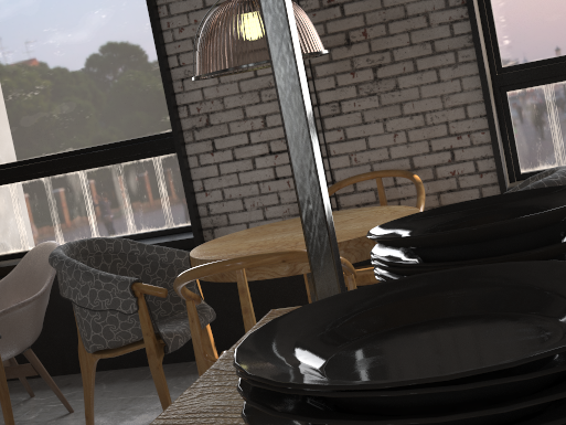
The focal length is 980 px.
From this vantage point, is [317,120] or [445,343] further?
[317,120]

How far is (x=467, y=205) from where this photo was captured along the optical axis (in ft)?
3.90

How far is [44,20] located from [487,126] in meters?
2.67

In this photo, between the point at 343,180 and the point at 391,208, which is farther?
the point at 343,180

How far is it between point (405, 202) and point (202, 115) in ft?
3.87

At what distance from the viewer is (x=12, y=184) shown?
597 centimetres

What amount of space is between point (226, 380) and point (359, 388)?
0.53 metres

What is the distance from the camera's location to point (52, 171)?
5835mm

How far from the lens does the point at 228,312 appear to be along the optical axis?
5.36 meters

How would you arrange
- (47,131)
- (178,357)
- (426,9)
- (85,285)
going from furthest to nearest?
(47,131) > (178,357) > (426,9) > (85,285)

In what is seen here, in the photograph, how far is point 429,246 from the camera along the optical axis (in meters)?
0.99

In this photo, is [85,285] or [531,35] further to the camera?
[531,35]

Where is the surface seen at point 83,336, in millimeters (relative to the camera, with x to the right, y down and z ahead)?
(-827, 511, 4032)

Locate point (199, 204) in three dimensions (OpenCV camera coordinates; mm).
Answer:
(-461, -43, 5355)

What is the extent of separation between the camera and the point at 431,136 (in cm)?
496

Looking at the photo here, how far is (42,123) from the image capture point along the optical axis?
5.85 metres

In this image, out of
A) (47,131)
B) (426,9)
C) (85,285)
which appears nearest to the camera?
(85,285)

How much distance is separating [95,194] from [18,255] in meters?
0.65

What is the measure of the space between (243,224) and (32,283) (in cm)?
116

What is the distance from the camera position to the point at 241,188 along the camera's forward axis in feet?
17.3

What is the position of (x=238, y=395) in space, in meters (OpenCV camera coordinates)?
(-0.05, 0.20, 1.05)

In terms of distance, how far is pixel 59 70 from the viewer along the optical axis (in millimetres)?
5763

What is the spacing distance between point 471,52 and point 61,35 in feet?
7.96
